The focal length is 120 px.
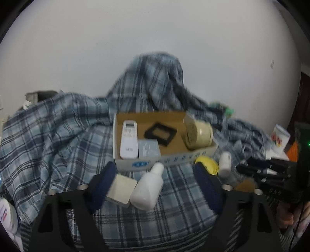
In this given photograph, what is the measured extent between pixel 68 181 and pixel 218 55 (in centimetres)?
73.5

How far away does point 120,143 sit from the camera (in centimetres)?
27.0

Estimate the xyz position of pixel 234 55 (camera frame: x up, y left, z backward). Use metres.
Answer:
(0.432, -0.456, -0.468)

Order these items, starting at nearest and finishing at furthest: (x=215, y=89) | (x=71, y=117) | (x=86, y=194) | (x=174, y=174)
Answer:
(x=86, y=194)
(x=174, y=174)
(x=71, y=117)
(x=215, y=89)

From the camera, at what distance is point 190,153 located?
23.8 cm

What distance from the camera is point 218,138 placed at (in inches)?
13.65

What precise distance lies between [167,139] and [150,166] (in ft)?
0.32

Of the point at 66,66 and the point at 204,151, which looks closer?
the point at 204,151

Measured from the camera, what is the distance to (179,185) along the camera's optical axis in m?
0.21

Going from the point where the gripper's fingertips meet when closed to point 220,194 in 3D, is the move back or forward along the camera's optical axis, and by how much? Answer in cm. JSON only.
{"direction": "back", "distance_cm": 6.6}

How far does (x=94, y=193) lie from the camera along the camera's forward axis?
66 mm

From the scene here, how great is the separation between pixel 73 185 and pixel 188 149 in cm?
27.3

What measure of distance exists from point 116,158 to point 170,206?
0.13 metres

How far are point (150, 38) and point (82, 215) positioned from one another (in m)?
0.52

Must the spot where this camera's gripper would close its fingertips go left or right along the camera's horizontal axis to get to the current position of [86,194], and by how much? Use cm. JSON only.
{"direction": "left", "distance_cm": 4.6}

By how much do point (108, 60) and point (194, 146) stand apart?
41.9 centimetres

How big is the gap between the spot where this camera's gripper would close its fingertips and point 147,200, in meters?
0.06

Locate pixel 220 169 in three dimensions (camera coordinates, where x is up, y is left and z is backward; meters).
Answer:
(-0.083, -0.141, -0.220)

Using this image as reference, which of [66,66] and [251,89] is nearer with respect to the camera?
[66,66]

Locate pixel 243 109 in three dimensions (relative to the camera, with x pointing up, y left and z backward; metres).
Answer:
(0.163, -0.682, -0.724)

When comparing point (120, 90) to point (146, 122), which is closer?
point (120, 90)

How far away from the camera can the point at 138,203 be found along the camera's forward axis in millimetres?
146

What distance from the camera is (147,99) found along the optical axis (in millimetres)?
357

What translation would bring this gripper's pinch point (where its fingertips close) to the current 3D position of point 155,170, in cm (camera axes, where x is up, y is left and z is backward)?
(-3.4, -0.2, -6.8)

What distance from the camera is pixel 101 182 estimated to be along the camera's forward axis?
7.8 cm

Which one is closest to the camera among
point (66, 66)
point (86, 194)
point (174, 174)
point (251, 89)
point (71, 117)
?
point (86, 194)

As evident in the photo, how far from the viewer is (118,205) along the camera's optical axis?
0.16m
